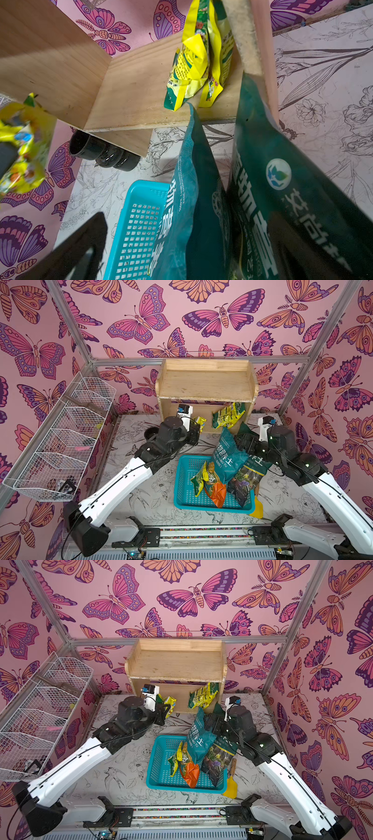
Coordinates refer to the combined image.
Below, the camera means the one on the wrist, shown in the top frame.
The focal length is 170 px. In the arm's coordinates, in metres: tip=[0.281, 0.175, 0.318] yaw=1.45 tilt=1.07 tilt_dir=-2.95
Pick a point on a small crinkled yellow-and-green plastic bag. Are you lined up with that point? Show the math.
Small crinkled yellow-and-green plastic bag: pixel (30, 172)
Spot straight below the gripper: (226, 225)
Gap right in the image: about -0.158 m
Gap up in the image: about 0.040 m
Image right, in the arm's axes = (cos(yaw), sin(yaw)) = (cos(1.45), sin(1.45)) = (0.121, 0.993)
Image up, in the arm's axes = (-sin(yaw), cos(yaw)) = (-0.993, 0.121)
Move = gap right * image right + gap up * image up = -0.158 * (0.121, 0.993) + 0.040 * (-0.993, 0.121) = (-0.059, -0.152) m
Target = tip + move = (0.281, 0.175) + (-0.059, -0.152) = (0.222, 0.023) m
Distance to move = sqrt((-0.059)^2 + (-0.152)^2) = 0.163 m
Lined up (within 0.02 m)? 0.163 >= 0.02, so no
